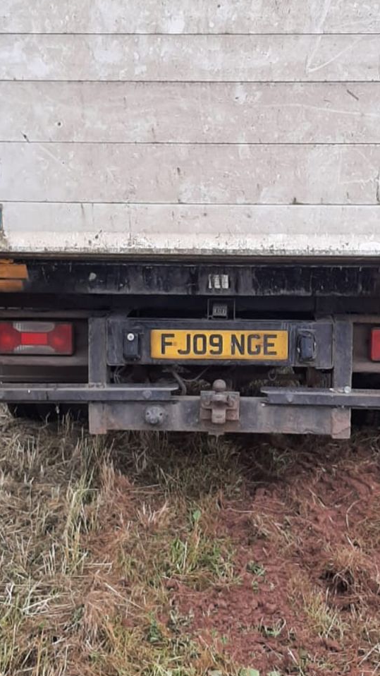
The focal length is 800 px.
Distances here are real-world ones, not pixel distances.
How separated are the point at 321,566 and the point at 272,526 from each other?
13.8 inches

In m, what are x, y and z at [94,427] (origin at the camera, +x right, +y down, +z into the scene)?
(-0.44, 0.41, 3.71)

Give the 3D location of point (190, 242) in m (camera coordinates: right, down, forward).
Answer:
(0.00, -0.40, 3.36)

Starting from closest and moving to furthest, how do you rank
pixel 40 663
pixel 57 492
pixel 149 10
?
pixel 40 663
pixel 149 10
pixel 57 492

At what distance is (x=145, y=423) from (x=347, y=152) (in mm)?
1500

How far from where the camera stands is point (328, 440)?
4.53 m

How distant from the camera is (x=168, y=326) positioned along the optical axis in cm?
361

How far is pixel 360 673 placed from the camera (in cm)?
265

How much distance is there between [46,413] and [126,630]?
6.47 feet

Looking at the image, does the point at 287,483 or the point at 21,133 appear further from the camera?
the point at 287,483

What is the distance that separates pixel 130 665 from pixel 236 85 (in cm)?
222

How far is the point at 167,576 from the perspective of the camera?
10.5ft

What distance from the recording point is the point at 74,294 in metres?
3.61

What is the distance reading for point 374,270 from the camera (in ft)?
11.2

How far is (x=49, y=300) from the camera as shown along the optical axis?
3700 millimetres

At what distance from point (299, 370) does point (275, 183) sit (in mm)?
1163

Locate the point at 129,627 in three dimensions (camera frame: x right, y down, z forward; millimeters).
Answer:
(-215, 1032, 2849)

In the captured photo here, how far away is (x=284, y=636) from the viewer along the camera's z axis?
287 cm

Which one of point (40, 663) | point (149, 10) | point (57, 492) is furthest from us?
point (57, 492)

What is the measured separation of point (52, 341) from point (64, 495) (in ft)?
2.38

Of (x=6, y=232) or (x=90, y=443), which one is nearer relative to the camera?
(x=6, y=232)

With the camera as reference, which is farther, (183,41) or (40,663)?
(183,41)

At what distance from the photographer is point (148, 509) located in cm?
366
